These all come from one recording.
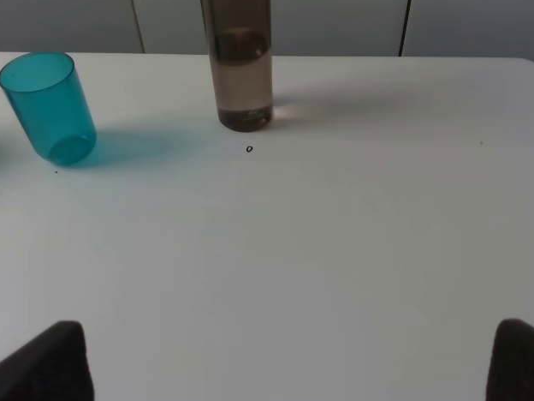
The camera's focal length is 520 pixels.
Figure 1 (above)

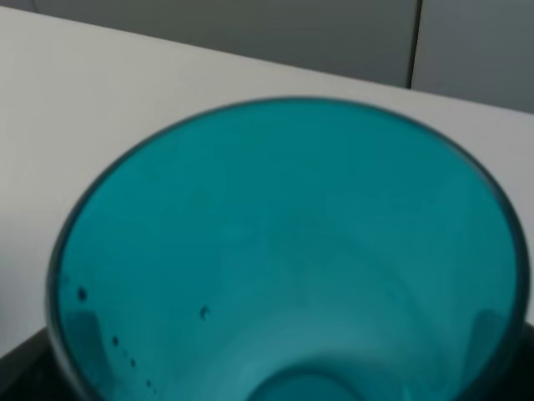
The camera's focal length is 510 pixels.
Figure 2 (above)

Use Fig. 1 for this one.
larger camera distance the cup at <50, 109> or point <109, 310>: The cup at <50, 109>.
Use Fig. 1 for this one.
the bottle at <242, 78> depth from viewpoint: 17.8 inches.
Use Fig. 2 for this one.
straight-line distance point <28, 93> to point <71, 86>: 0.9 inches.
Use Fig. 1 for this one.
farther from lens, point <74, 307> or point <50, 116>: Point <50, 116>.
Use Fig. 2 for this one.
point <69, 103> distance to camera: 10.8 inches.
